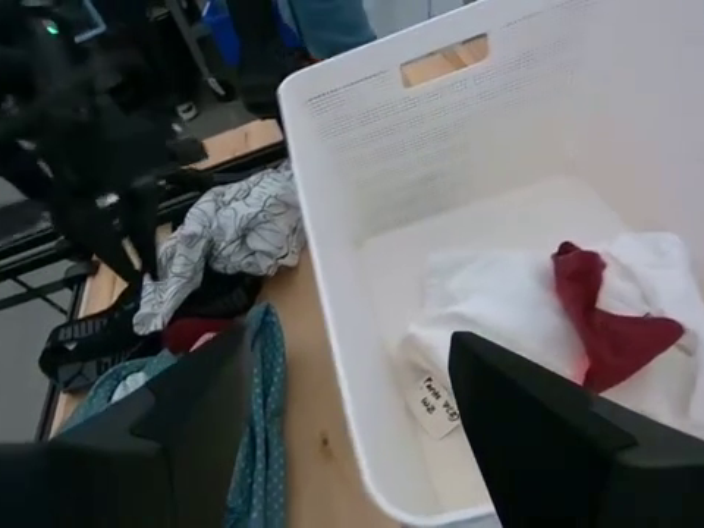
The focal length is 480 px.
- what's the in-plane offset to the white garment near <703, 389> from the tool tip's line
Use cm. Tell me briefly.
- Go 25.4 cm right and 13.1 cm down.
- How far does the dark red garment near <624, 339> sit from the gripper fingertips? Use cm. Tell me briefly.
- The dark red garment near <624, 339> is 28.7 cm away.
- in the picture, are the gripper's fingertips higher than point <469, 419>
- Yes.
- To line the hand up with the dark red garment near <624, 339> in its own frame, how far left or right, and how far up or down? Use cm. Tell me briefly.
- You'd move 19.9 cm right and 9.8 cm down.
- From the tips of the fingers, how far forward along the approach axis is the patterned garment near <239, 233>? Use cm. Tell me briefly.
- That'd be 40.4 cm.
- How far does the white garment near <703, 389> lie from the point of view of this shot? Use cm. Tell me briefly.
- 31.6 cm or so.
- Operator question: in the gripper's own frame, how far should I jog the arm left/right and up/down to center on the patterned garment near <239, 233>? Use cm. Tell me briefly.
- Shift 8.6 cm left and 9.1 cm down.
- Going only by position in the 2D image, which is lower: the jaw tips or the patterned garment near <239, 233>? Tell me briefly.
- The jaw tips are lower in the 2D image.
